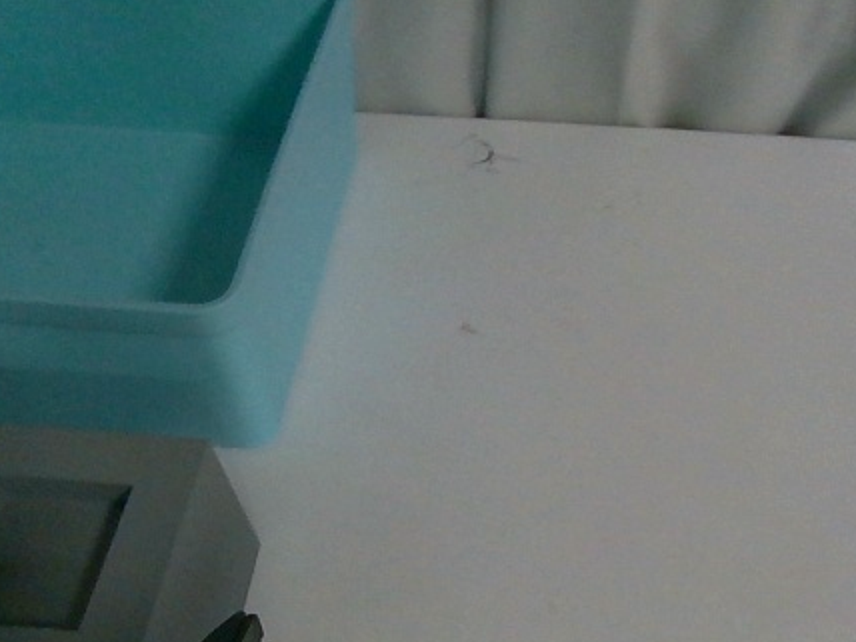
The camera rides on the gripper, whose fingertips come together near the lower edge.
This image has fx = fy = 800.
**How far are you from the square-recess cube near x=37, y=583? Measure from the fingertips.**
Around 20.6 cm.

